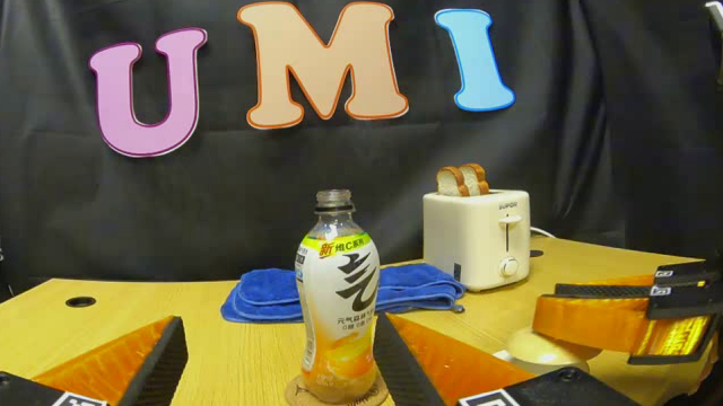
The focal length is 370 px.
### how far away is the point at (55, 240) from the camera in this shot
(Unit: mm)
about 540 millimetres

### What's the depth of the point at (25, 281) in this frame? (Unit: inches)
about 20.2 inches

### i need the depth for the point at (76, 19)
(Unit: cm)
about 50.8 centimetres

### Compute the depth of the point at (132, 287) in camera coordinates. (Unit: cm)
about 53.1 centimetres

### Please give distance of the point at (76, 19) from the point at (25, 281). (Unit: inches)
about 27.2 inches

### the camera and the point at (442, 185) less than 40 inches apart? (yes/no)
yes

